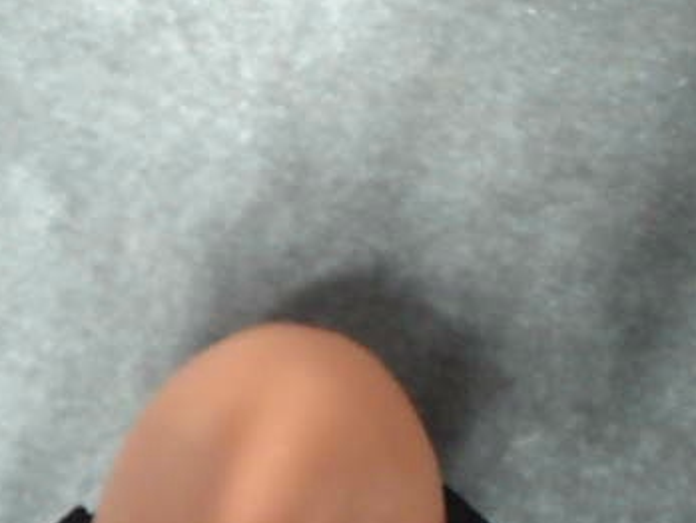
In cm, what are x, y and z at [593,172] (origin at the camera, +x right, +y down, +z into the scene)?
(3.4, -1.2, 13.1)

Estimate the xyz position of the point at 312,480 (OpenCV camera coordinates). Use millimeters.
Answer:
(-4, 22, 89)

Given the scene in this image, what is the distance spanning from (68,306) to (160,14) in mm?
46

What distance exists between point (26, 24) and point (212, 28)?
0.029m

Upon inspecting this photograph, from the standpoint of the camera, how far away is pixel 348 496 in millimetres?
90

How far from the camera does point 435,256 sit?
0.430ft

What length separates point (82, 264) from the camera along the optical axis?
0.132m

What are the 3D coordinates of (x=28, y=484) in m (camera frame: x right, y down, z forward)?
(-0.048, 0.034, 0.131)

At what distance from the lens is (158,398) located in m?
0.103

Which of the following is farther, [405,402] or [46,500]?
[46,500]

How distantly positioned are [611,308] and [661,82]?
32 millimetres

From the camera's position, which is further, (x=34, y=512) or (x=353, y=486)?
(x=34, y=512)

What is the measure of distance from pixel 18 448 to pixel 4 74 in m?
0.057

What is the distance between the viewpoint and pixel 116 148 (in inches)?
5.25

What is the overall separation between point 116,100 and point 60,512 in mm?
63

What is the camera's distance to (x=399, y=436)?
99 millimetres

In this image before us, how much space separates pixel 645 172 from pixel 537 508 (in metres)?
0.049

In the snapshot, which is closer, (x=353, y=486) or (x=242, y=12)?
(x=353, y=486)

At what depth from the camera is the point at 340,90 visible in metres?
0.133

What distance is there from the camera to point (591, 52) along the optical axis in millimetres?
132

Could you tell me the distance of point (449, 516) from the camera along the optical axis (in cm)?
11.3
